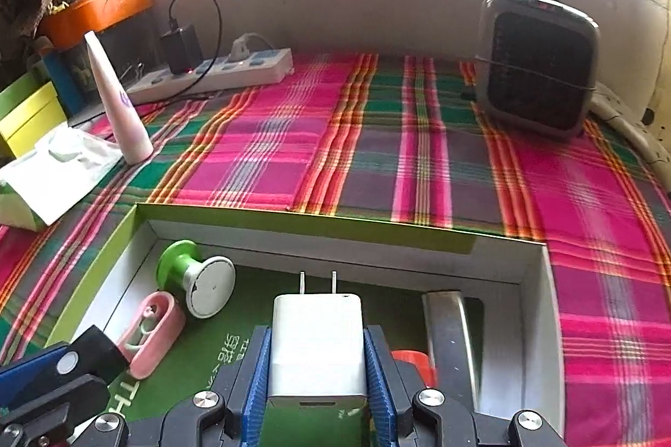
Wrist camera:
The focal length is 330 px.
| the white charger vs the spool farther | the spool |
| the white charger grasp width | 3.2 cm |
| d(the spool at (208, 282), the white charger at (317, 331)) | 7.2 cm |
